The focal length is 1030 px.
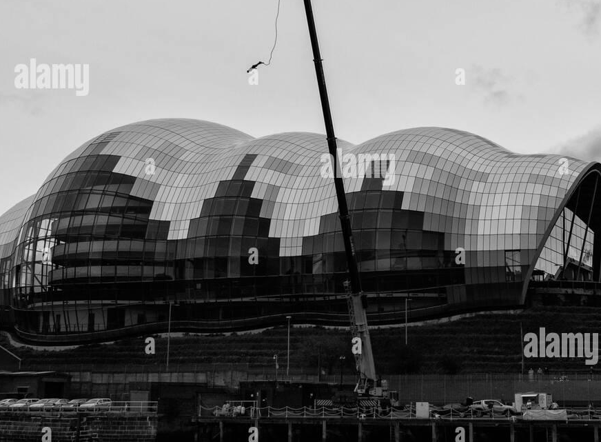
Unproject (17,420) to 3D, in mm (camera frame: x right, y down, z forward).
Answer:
(-18187, 12817, 67471)

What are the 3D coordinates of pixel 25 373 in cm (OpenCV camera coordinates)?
(-2082, 1152, 7924)

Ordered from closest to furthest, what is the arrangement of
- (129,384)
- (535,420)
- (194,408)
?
(535,420)
(194,408)
(129,384)

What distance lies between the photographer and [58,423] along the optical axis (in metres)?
65.7

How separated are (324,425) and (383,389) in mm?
6865

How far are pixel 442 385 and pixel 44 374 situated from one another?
1187 inches

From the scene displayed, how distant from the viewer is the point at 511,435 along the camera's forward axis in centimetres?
5281

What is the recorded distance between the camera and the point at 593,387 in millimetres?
71596

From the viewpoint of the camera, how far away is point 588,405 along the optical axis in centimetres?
6202

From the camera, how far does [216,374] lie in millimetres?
78426

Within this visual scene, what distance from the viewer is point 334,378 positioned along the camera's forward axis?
7850 centimetres

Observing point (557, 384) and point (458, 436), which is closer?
point (458, 436)

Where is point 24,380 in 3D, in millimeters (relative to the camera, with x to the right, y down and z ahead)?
(-20649, 11918, 78421)

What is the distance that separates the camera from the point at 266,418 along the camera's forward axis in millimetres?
60968

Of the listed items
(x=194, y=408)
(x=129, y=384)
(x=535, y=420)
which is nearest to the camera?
(x=535, y=420)

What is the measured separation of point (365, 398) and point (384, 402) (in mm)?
1402

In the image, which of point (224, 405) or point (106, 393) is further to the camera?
point (106, 393)

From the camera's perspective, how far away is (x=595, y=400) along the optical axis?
69.9 metres

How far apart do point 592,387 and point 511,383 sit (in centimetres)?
565

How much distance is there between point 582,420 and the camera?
174 feet

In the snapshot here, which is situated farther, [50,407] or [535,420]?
[50,407]

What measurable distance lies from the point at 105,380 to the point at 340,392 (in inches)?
868

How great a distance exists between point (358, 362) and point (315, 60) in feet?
64.0
